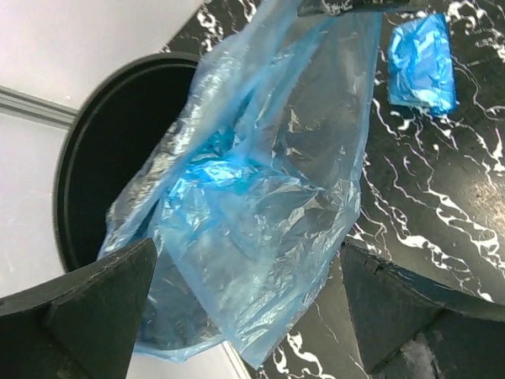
If you push the wrinkly blue trash bag near <421, 69> toward the centre of the photo, on which side of it are you, left or right? Format: JSON
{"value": "right"}
To centre the wrinkly blue trash bag near <421, 69>, which direction would be counterproductive to pan, left or right? Format: JSON
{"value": "left"}
